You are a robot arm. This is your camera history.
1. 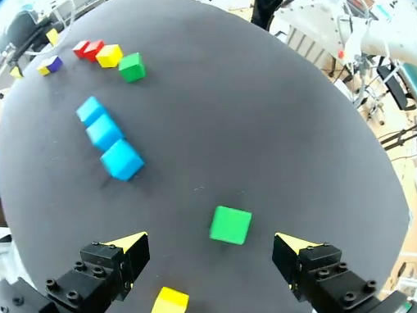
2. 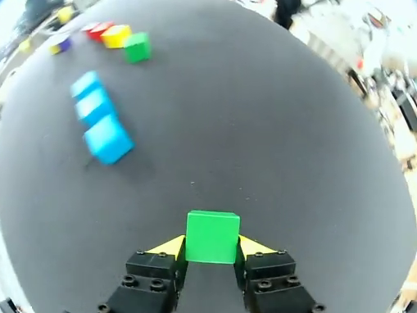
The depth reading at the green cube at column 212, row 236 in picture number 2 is 0.09 meters.
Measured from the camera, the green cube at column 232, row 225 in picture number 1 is 0.15 meters away.
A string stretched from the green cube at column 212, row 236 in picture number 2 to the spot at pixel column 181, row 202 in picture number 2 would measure 0.06 meters.
